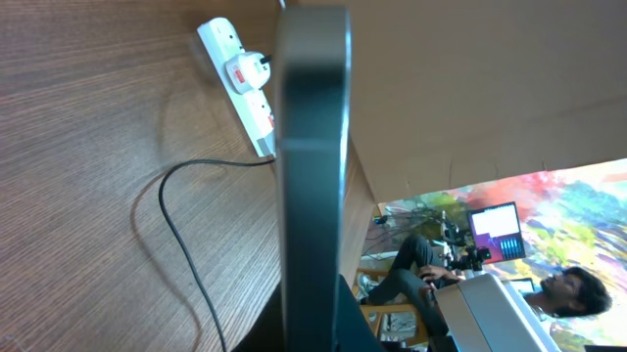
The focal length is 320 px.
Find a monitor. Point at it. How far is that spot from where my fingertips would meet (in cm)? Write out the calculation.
Where the fingertips would meet: at (311, 288), depth ≈ 9.5 cm
Monitor: at (495, 225), depth ≈ 233.4 cm
Forward = object depth − fingertip depth = 233.4 − 9.5 = 223.9 cm
Right of the fingertips ≈ 133.8 cm
Down from the fingertips ≈ 32.7 cm
Total distance = √(forward² + right² + down²) = √(223.9² + 133.8² + 32.7²) = 262.9 cm
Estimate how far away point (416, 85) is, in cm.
75.1
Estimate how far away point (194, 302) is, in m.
0.342
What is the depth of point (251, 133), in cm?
48.1
